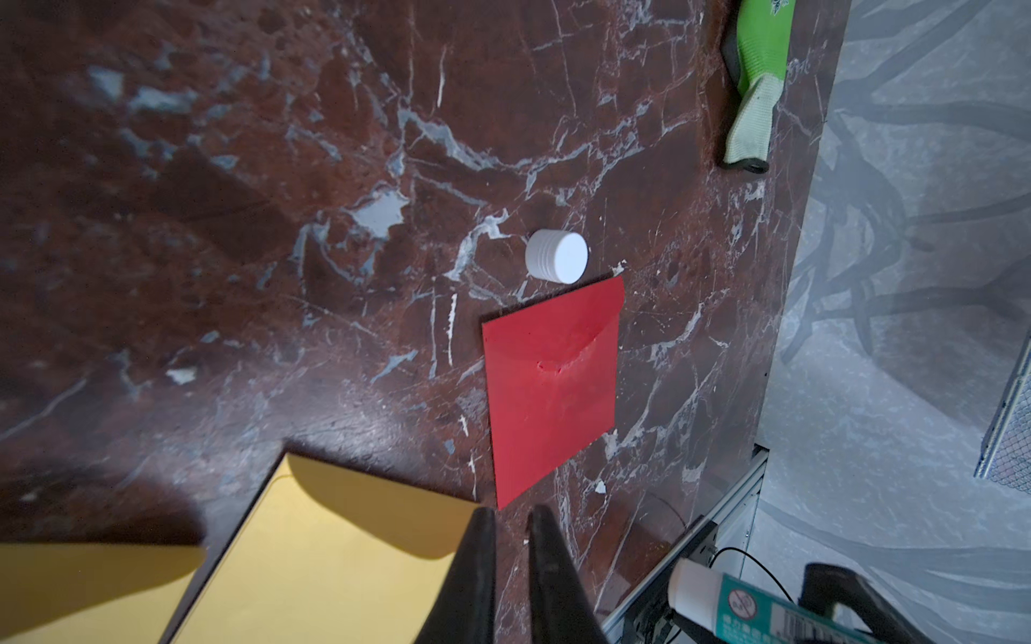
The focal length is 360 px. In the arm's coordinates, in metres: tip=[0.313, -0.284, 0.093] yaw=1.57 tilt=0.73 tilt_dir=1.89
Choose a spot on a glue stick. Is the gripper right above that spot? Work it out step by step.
Glue stick: at (747, 604)
Going straight down, the gripper lands at: (390, 408)
Error right in the image ≈ 0.096 m
Error up in the image ≈ -0.070 m
Image right, in the arm's axes = (cos(yaw), sin(yaw)) = (cos(1.57), sin(1.57)) = (0.001, 1.000)
Image up, in the arm's axes = (-sin(yaw), cos(yaw)) = (-1.000, 0.001)
Move = error right · image right + error up · image up = 0.096 · (0.001, 1.000) + (-0.070) · (-1.000, 0.001) = (0.070, 0.096) m
New position = tip + move = (0.313, -0.284) + (0.070, 0.096) = (0.383, -0.188) m
Length of the move = √(0.070² + 0.096²) = 0.119 m
Lined up (within 0.02 m)? 0.119 ≥ 0.02, so no
